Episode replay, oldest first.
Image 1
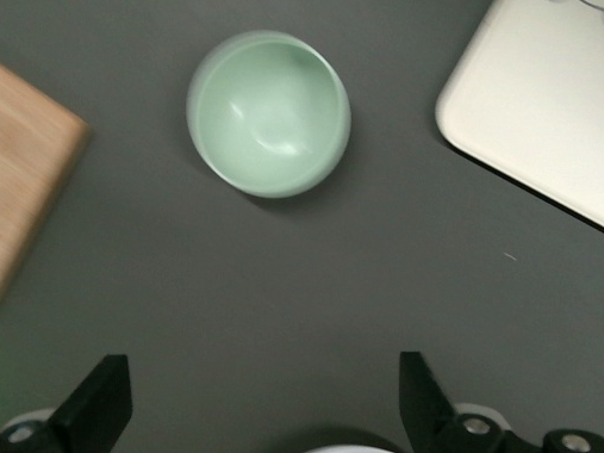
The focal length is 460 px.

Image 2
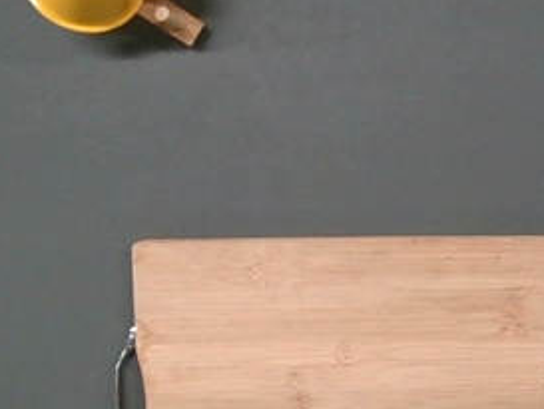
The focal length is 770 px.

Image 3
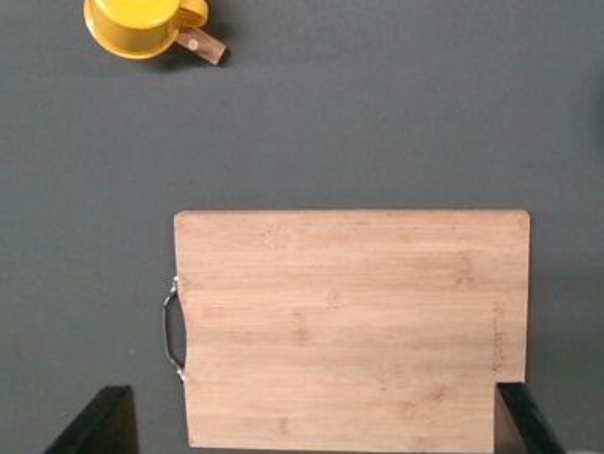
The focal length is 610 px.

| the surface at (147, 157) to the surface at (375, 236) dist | 22.9 cm |
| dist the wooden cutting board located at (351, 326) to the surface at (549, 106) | 27.4 cm |
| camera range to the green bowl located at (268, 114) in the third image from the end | 44.4 cm |
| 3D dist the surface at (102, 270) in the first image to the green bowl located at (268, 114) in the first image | 23.8 cm |
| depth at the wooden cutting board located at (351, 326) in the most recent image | 58.7 cm |
